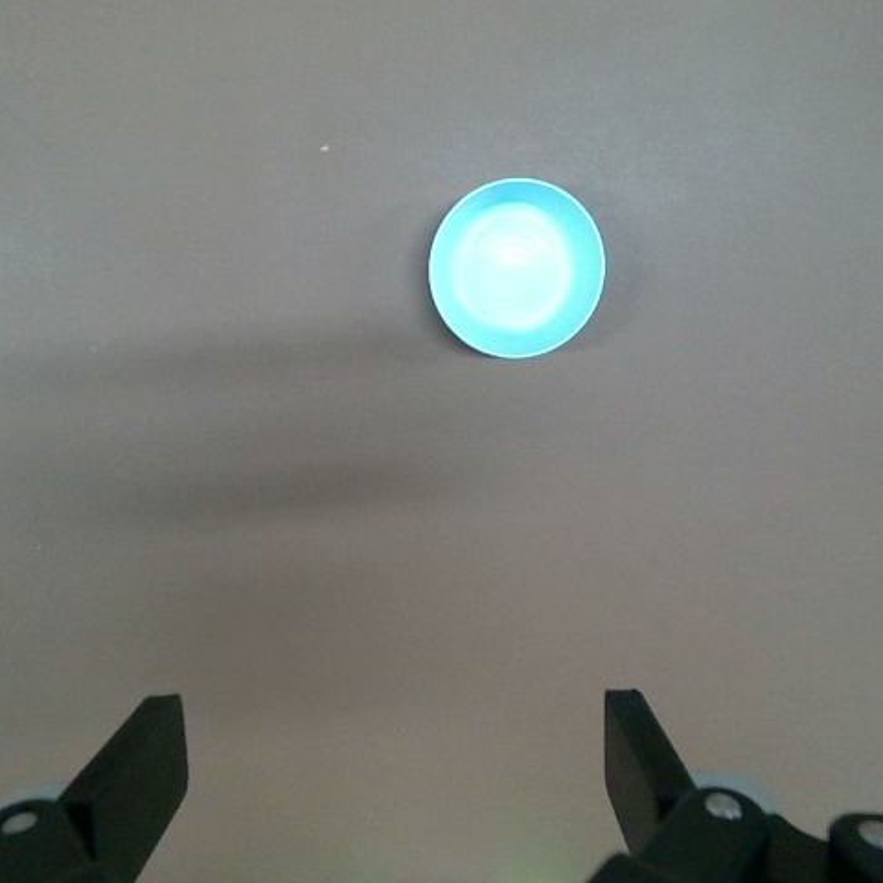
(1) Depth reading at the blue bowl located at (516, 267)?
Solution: 21 in
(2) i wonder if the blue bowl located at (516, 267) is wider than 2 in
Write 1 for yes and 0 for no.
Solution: 1
